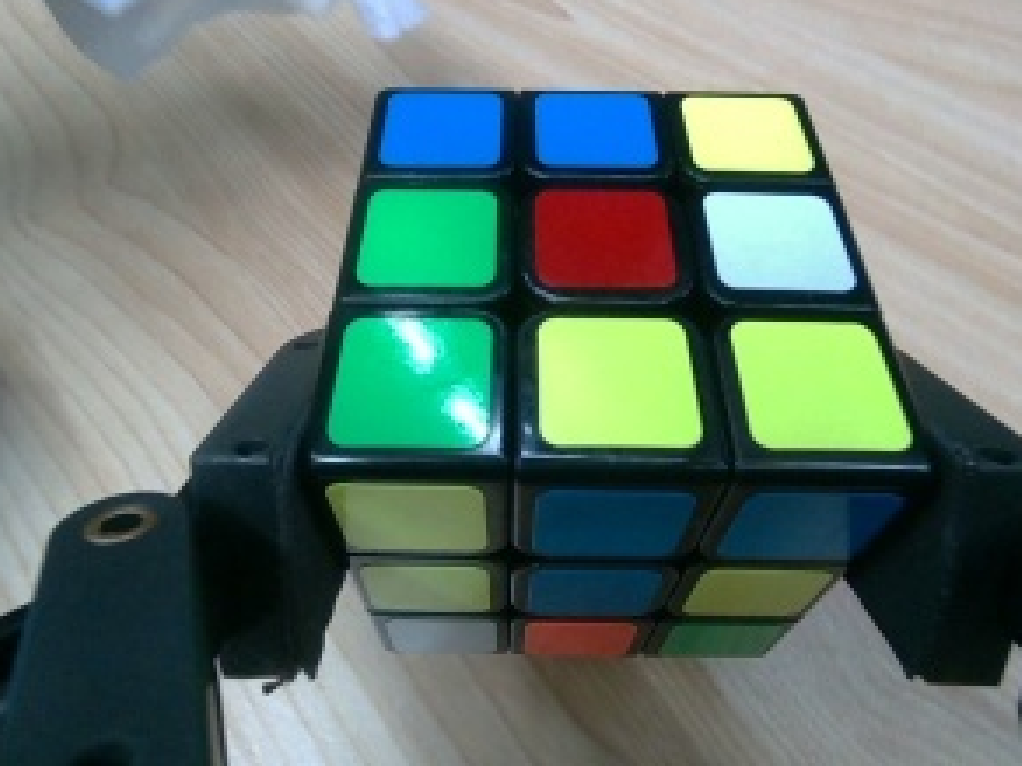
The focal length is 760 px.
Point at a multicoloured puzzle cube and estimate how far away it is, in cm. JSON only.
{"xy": [617, 456], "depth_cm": 6.2}
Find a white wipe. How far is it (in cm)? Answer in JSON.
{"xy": [127, 1], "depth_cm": 15.8}
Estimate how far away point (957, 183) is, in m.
0.203
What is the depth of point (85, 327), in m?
0.201
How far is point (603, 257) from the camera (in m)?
0.073
